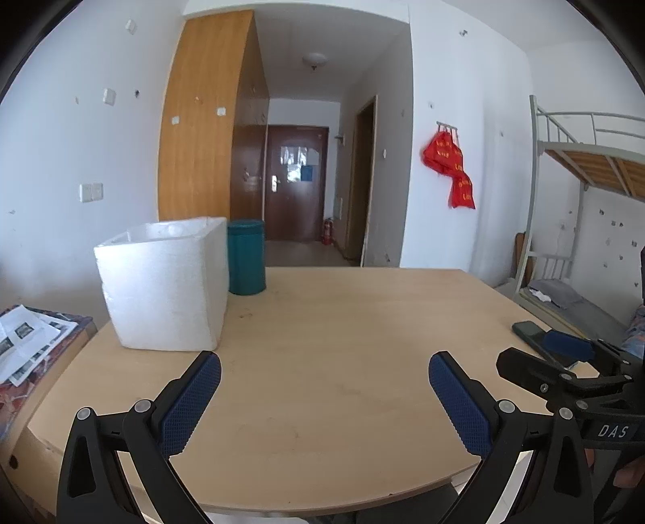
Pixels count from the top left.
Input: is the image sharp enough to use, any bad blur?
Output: Yes, it's mostly sharp and evenly lit, with some wide-angle distortion and dark corners.
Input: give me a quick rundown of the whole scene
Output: It's a white-walled room with a light wood table in front, holding a white square-sided bin, a teal cylindrical container and a dark phone-like object. Behind it are a tall wooden cabinet, a hallway leading to a brown door, red bags hanging on the wall and a metal bunk bed on the right. Black gripper parts with blue pads show along the bottom.
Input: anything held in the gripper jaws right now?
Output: No, the jaws in view are open with nothing between them.
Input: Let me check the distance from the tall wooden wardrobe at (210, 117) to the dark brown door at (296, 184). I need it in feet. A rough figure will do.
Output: 9 feet.
